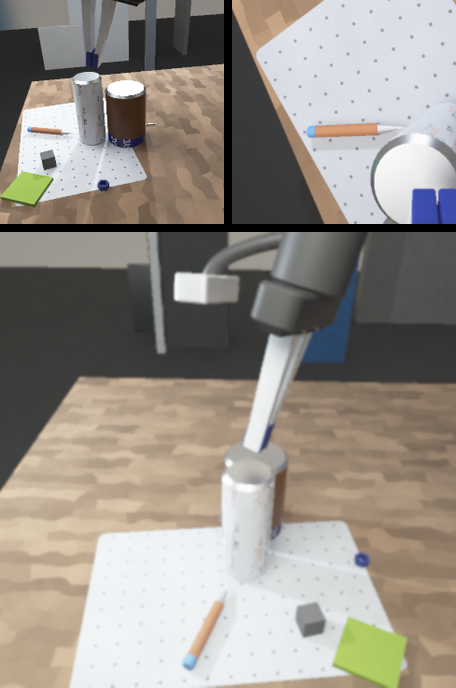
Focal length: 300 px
Determine whether the can located at (425, 159) or the point at (277, 109) is closer to the camera. Reply in plain English.

The can located at (425, 159) is the nearer one.

Determine whether the point at (319, 68) or the point at (248, 121) is closer to the camera. Reply in plain English.

The point at (319, 68) is the nearer one.

How much distance separates the camera from the marker located at (350, 130)? Reply in plain English.

I'd estimate 30.7 centimeters.

Is the gap between the camera and the point at (378, 217) smaller than 70 centimeters?

yep

how far the point at (248, 121) from the point at (378, 217)
Reply in plain English.

Looks like 98.8 centimeters.

